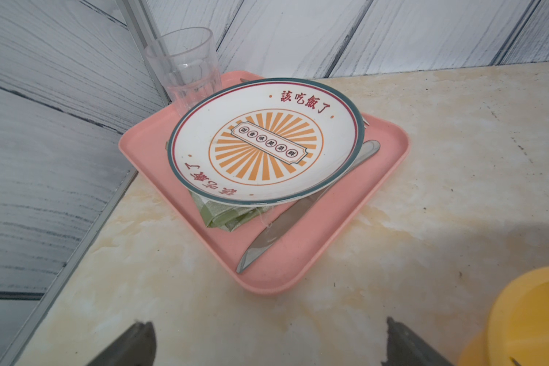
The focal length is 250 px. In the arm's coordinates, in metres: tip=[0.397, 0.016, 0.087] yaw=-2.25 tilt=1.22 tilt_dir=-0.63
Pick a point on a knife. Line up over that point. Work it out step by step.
Knife: pixel (269, 236)
Going straight down, the gripper lands at: (274, 364)
Offset right in the picture ≈ 0.000 m
Offset up in the picture ≈ 0.082 m
Picture right, in the arm's axes = (cos(yaw), sin(yaw)) = (cos(-2.25), sin(-2.25)) = (-0.628, -0.778)
Picture up, in the arm's axes = (-sin(yaw), cos(yaw)) = (0.778, -0.628)
Move = offset right × picture right + offset up × picture up = 0.000 × (-0.628, -0.778) + 0.082 × (0.778, -0.628) = (0.064, -0.051) m
Goal = tip + move = (0.397, 0.016) + (0.064, -0.051) = (0.461, -0.035) m
Distance to move = √(0.064² + (-0.051)²) = 0.082 m
Lined up before moving (within 0.02 m)? 0.082 ≥ 0.02, so no
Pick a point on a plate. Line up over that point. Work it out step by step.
Plate: pixel (267, 141)
Going straight down, the gripper lands at: (274, 364)
Offset right in the picture ≈ 0.003 m
Offset up in the picture ≈ 0.179 m
Picture right, in the arm's axes = (cos(yaw), sin(yaw)) = (cos(-2.25), sin(-2.25)) = (-0.628, -0.778)
Picture up, in the arm's axes = (-sin(yaw), cos(yaw)) = (0.778, -0.628)
Move = offset right × picture right + offset up × picture up = 0.003 × (-0.628, -0.778) + 0.179 × (0.778, -0.628) = (0.137, -0.115) m
Goal = tip + move = (0.397, 0.016) + (0.137, -0.115) = (0.534, -0.099) m
Distance to move = √(0.137² + (-0.115)²) = 0.179 m
Lined up before moving (within 0.02 m)? 0.179 ≥ 0.02, so no
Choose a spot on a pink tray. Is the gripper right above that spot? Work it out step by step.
Pink tray: pixel (281, 266)
Going straight down, the gripper lands at: (274, 364)
Offset right in the picture ≈ 0.008 m
Offset up in the picture ≈ 0.058 m
Picture right, in the arm's axes = (cos(yaw), sin(yaw)) = (cos(-2.25), sin(-2.25)) = (-0.628, -0.778)
Picture up, in the arm's axes = (-sin(yaw), cos(yaw)) = (0.778, -0.628)
Move = offset right × picture right + offset up × picture up = 0.008 × (-0.628, -0.778) + 0.058 × (0.778, -0.628) = (0.040, -0.043) m
Goal = tip + move = (0.397, 0.016) + (0.040, -0.043) = (0.437, -0.027) m
Distance to move = √(0.040² + (-0.043)²) = 0.059 m
Lined up (within 0.02 m)? 0.059 ≥ 0.02, so no
